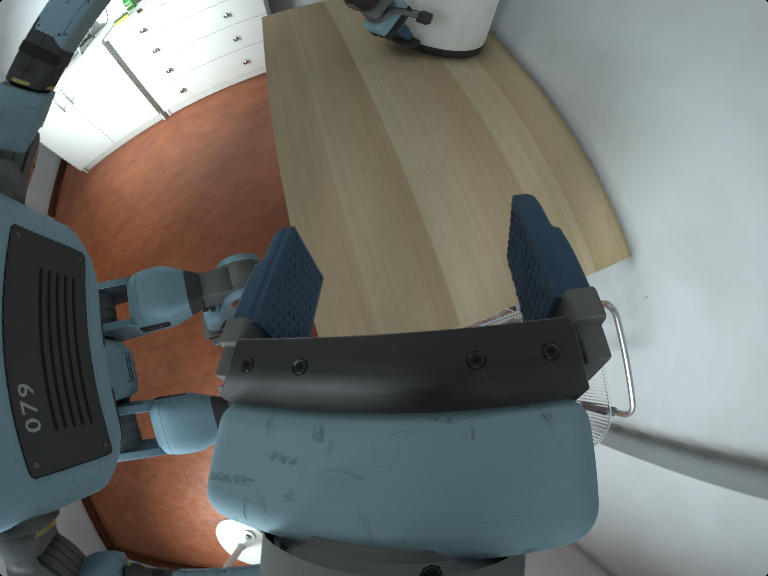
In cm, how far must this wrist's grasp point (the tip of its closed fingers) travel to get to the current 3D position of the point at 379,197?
35.9

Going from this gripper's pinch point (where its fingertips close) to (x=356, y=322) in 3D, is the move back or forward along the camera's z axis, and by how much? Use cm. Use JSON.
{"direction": "forward", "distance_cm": 29.8}

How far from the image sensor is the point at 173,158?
1297 millimetres

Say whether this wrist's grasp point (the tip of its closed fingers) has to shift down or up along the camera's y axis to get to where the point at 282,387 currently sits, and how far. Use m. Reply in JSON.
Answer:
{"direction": "down", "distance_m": 0.047}

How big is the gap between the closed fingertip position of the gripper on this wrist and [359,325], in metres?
0.311

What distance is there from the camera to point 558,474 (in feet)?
0.131

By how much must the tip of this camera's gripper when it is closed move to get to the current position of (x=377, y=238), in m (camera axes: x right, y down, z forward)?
(-0.020, -0.056, 0.322)

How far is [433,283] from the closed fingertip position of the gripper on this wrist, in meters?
0.319

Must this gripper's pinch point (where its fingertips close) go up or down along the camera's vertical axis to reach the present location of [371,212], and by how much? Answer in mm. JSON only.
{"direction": "up", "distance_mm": 101}

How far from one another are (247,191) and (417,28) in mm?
1090

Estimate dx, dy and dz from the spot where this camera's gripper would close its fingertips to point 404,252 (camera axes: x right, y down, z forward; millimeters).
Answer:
(22, -34, 319)

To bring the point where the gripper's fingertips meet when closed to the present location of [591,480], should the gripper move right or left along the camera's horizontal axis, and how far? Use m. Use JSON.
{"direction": "right", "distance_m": 0.031}

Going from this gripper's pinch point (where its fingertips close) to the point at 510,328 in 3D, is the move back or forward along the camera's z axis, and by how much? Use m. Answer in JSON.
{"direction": "back", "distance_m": 0.066}

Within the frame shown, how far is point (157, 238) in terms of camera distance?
1.206 metres

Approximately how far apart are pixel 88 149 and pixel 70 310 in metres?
2.206

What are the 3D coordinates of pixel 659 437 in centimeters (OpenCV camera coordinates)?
(68.4, 37.1, 40.9)

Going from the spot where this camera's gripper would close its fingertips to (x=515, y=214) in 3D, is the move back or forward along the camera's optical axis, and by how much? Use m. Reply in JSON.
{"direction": "back", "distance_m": 0.026}

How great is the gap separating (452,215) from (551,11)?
1.934 ft

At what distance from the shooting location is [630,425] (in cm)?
52.1

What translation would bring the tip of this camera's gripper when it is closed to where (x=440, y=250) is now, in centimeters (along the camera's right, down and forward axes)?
(8.0, -3.8, 32.1)
